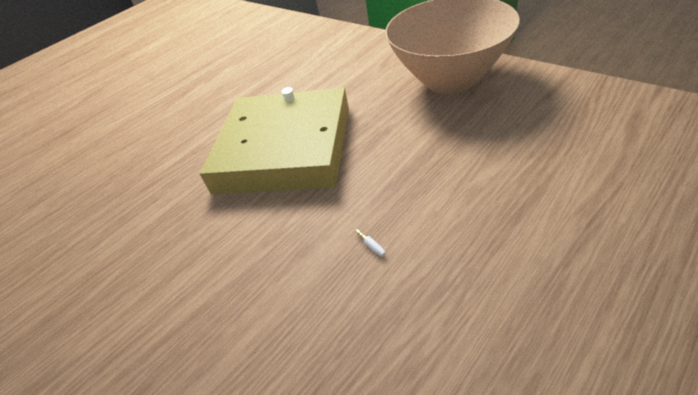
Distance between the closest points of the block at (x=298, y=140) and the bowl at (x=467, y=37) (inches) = 3
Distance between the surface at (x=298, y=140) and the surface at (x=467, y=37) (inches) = 10
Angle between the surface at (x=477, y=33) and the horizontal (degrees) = 58
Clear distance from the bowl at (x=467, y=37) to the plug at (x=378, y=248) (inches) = 7
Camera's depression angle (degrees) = 44
